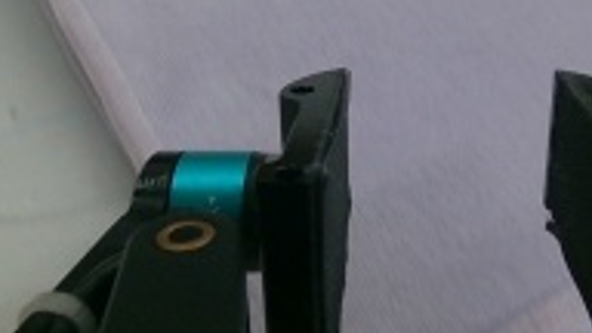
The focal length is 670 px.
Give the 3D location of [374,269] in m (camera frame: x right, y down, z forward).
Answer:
(0.017, 0.022, 0.144)

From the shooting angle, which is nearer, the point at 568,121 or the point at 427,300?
the point at 568,121

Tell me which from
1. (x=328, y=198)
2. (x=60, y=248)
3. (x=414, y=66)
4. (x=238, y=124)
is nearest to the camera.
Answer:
(x=328, y=198)

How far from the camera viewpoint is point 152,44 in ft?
0.55

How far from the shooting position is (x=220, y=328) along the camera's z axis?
0.06 metres

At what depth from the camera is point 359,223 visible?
0.15 m

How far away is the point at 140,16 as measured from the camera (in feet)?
0.56

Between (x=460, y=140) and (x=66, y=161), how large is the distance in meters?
0.09

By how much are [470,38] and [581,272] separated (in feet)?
0.37

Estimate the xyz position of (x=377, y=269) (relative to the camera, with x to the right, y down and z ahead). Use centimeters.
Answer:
(1.8, 2.2, 14.5)

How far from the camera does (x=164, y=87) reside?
0.532ft

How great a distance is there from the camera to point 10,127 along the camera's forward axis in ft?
0.49

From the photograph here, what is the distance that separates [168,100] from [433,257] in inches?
2.79

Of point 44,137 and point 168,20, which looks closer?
point 44,137

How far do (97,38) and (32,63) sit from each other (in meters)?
0.02

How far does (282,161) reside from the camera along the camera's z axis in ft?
0.25

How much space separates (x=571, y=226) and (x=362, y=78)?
90mm

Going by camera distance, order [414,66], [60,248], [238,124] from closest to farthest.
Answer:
[60,248], [238,124], [414,66]

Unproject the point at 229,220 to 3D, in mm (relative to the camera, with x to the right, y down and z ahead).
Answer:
(-7, 5, 73)

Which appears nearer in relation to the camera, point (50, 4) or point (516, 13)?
point (50, 4)

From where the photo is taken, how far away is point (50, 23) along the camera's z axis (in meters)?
0.16

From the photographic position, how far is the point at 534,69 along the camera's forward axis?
0.19 meters

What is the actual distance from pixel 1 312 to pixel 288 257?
7.5 centimetres
